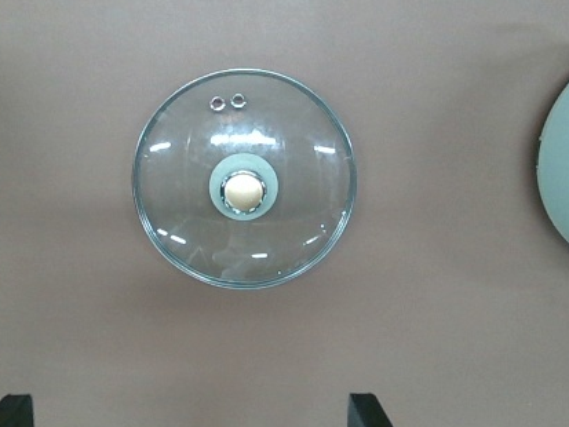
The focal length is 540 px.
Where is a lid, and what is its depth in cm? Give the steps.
Pixel: (244, 170)
Opposite edges: (134, 179), (356, 179)
Size in pixels = 356 - 134 = 222 px
Physical size ≈ 23.6 cm
Depth = focal length · physical size / size in pixels = 540 · 23.6 / 222 = 57.4 cm
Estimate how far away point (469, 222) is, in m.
0.579
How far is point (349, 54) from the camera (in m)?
0.544
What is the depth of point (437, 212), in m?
0.578
